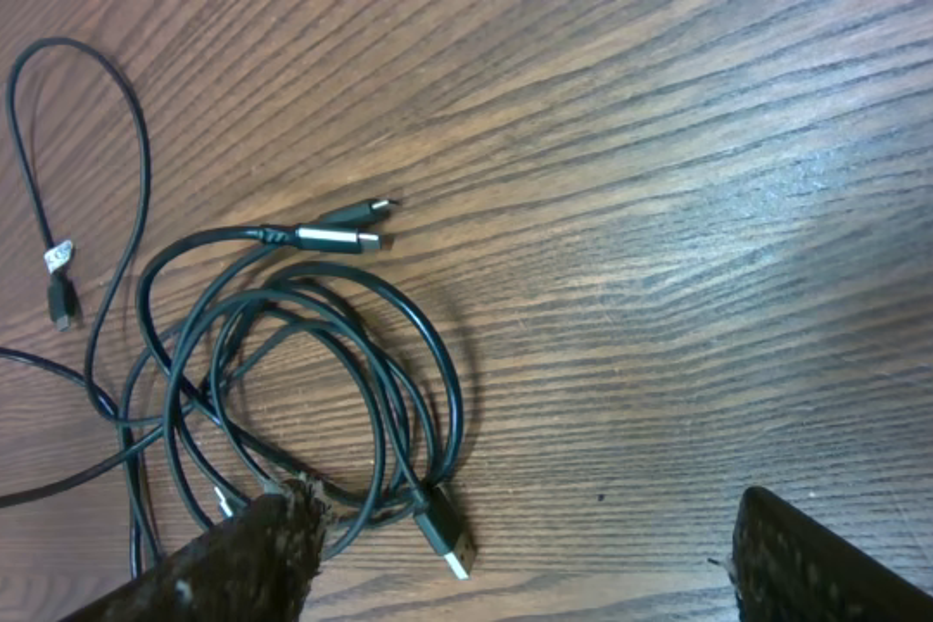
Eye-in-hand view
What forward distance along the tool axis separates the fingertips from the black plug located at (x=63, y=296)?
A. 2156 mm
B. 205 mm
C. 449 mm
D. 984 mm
B
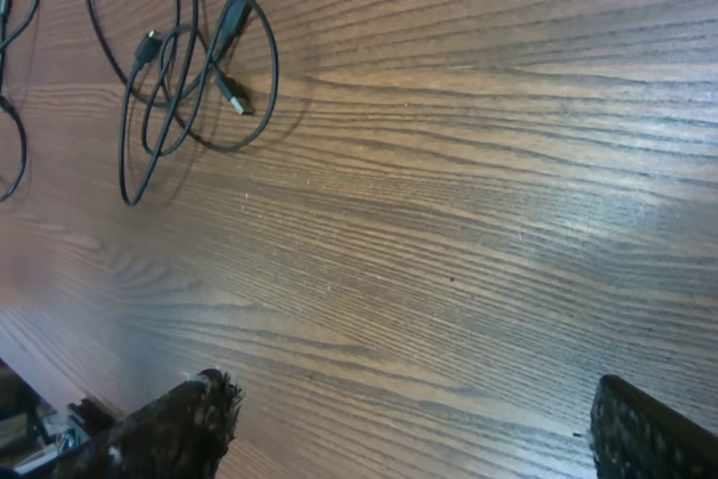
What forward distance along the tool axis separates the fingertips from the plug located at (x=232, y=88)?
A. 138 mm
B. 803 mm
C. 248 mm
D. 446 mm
C
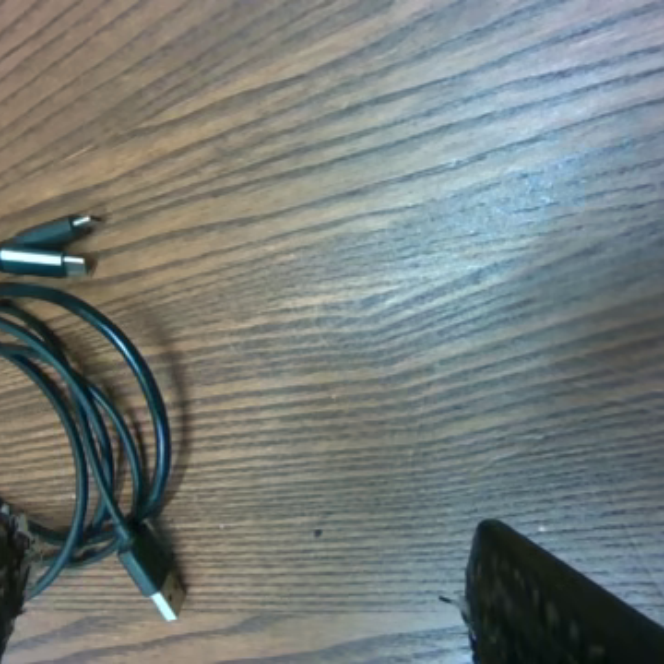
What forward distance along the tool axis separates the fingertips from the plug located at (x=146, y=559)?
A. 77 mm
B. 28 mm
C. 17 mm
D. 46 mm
A
